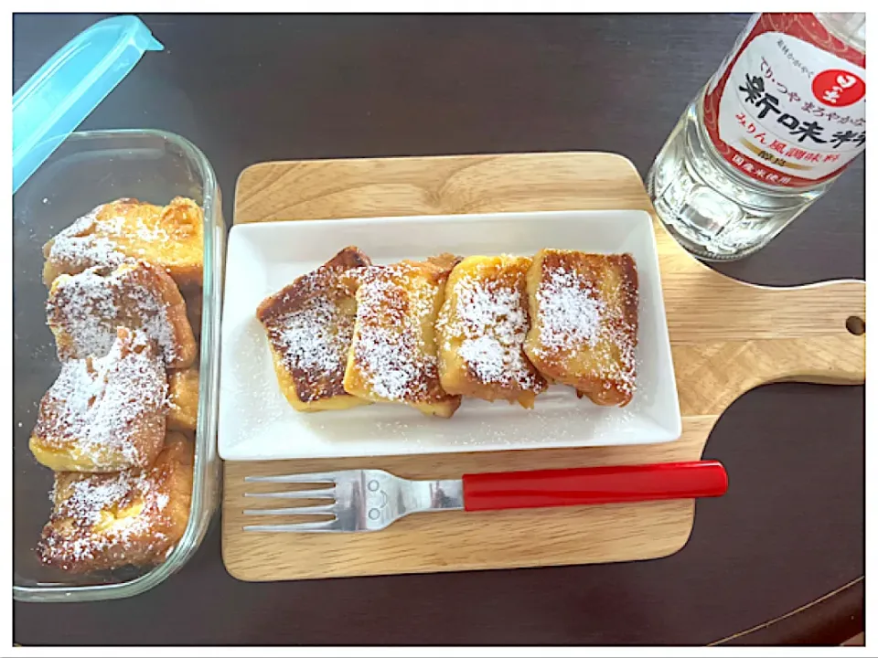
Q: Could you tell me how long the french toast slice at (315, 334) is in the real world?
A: roughly 6.0 centimetres
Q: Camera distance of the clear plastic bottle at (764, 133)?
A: roughly 39.1 centimetres
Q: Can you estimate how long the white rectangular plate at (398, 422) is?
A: roughly 17.1 centimetres
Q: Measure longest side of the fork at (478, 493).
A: roughly 18.3 centimetres
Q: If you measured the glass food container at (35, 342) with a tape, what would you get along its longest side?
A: roughly 18.7 centimetres
